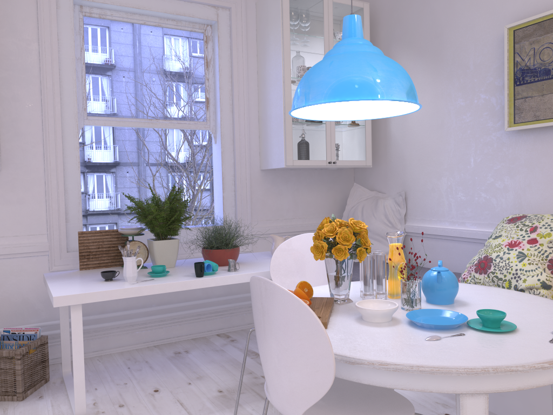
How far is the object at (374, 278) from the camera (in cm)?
196.2
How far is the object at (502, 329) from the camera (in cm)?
153.0
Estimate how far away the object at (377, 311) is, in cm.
165.8
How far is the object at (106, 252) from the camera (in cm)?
297.2
